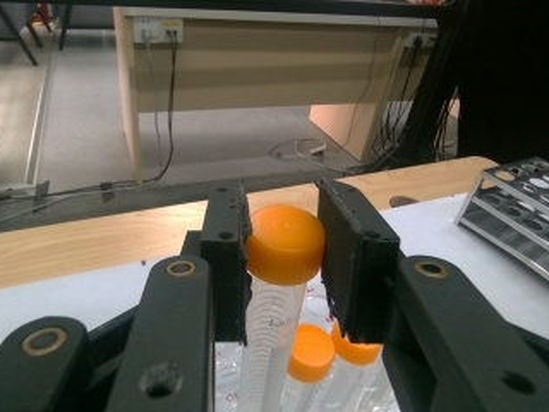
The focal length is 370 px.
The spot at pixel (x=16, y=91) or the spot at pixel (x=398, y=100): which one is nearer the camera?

the spot at pixel (x=398, y=100)

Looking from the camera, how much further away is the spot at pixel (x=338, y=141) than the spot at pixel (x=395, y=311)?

2.11m

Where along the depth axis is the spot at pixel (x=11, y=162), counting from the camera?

1.59m

